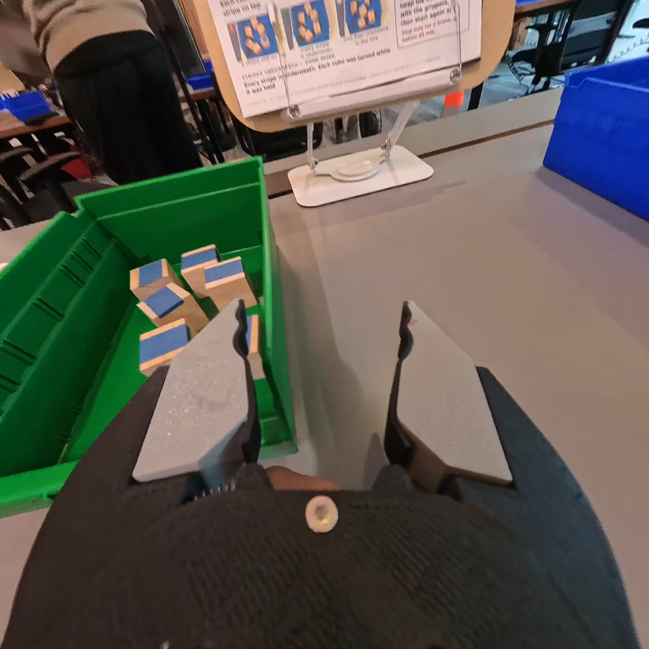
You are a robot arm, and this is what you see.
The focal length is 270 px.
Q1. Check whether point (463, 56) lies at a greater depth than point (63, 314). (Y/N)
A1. Y.

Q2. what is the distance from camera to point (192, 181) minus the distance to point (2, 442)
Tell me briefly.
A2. The distance from the camera to point (192, 181) exceeds that to point (2, 442) by 12.4 cm.

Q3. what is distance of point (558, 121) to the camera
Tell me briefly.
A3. The camera sees point (558, 121) at a depth of 36.1 cm.

